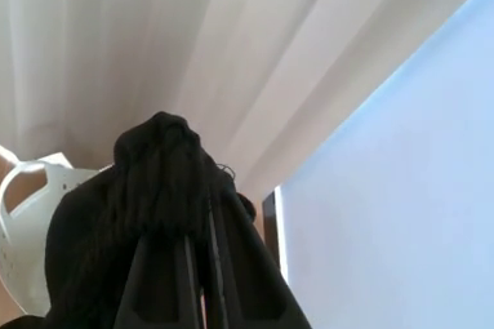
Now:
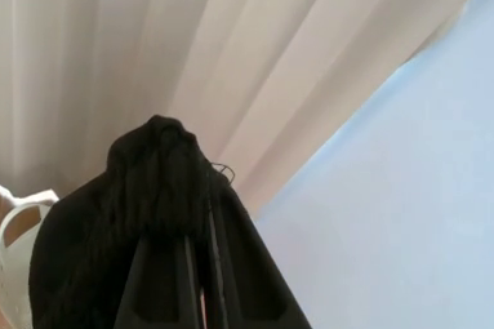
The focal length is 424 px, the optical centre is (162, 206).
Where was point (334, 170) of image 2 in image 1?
[386, 122]
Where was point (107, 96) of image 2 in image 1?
[121, 33]
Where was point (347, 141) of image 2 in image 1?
[403, 86]
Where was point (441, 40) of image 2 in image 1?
out of view
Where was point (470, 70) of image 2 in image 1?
out of view
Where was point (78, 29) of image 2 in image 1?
out of view
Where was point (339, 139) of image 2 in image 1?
[392, 85]
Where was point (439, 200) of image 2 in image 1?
out of view
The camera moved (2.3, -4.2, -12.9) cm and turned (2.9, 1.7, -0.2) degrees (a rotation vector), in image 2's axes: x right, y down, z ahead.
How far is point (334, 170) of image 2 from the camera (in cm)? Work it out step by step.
Match in image 1: (386, 122)
Lens distortion: small
With the camera's turn undone = (386, 122) rotated by (-2.9, -1.7, 0.2) degrees = (369, 146)
Disparity in x = 369 - 334 = 35 px
Pixels from centre = 369 - 162 = 207 px
Depth = (focal length * move right - pixels from centre * move ahead) / disparity = (424 * 2.3 - 207 * (-12.9)) / 35 = (975.2 - (-2670.3)) / 35 = 3645.5 / 35 = 104.2 cm
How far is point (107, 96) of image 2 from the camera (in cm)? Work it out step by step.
Match in image 1: (121, 33)
Lens distortion: small
With the camera's turn undone = (121, 33) rotated by (-2.9, -1.7, 0.2) degrees = (110, 57)
Disparity in y = 57 - 96 = -39 px
Pixels from centre = 57 - 206 = -149 px
Depth = (focal length * move down - pixels from centre * move ahead) / disparity = (424 * (-4.2) - (-149) * (-12.9)) / (-39) = (-1780.8 - 1922.1) / (-39) = -3702.9 / (-39) = 94.9 cm
